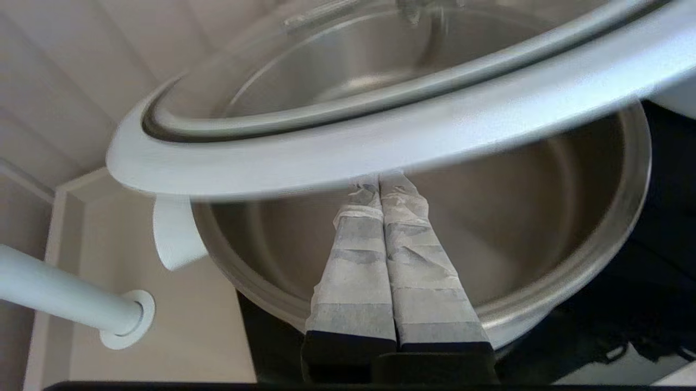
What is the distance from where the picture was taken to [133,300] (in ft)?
1.15

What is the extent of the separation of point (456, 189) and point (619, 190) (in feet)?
0.46

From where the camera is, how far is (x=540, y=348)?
0.27 m

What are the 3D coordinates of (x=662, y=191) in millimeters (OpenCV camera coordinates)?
(294, -9, 328)

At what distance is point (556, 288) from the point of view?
175 mm

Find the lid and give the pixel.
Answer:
(381, 141)

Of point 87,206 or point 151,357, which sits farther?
point 87,206

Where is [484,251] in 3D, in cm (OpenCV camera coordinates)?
(10.9, 4.1, 28.3)

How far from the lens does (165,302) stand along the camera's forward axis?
34.6 centimetres

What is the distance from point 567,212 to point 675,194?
6.17 inches

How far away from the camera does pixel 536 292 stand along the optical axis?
0.17 metres

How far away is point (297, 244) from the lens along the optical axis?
334 millimetres

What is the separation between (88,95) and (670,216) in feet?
2.02

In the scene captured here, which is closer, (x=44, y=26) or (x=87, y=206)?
(x=44, y=26)

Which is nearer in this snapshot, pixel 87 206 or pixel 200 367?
pixel 200 367

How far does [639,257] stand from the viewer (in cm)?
29.8

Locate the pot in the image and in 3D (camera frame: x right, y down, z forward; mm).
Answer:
(544,245), at (144, 33, 260)

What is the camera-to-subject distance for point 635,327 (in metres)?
0.27

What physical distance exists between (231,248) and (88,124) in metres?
0.33
